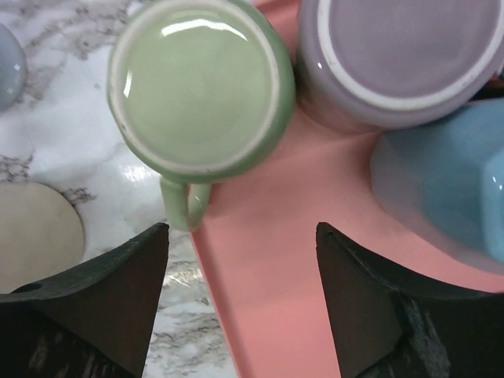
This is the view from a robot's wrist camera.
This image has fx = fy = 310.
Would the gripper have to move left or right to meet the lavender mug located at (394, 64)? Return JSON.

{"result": "right"}

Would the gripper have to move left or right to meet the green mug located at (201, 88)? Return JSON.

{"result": "left"}

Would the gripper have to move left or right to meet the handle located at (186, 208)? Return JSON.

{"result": "left"}

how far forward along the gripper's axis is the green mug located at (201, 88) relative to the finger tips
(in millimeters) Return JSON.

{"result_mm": 32}

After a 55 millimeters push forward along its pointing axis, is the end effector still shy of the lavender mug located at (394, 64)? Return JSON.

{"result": false}

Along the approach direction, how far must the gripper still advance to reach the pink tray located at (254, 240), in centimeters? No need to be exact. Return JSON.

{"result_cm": 4}

